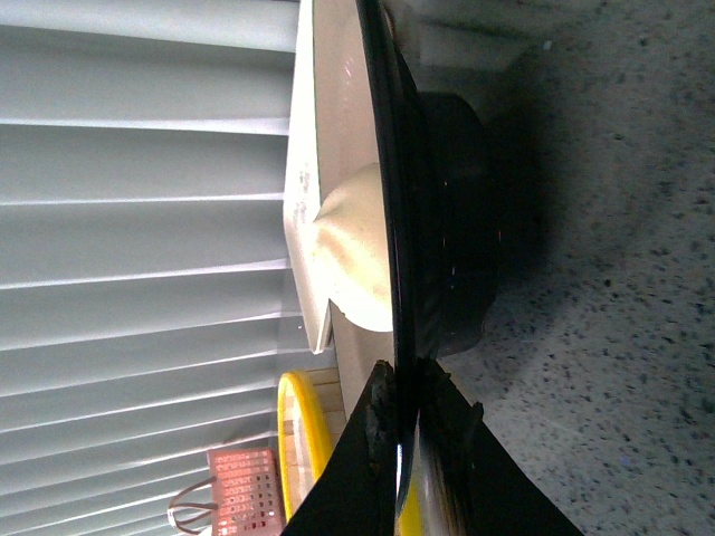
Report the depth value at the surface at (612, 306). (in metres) 0.138 m
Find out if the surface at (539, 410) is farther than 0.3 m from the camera no
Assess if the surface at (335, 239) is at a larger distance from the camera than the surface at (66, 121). no
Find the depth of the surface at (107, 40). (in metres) 0.489 m
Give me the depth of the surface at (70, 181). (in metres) 0.566 m
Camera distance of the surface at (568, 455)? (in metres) 0.161 m
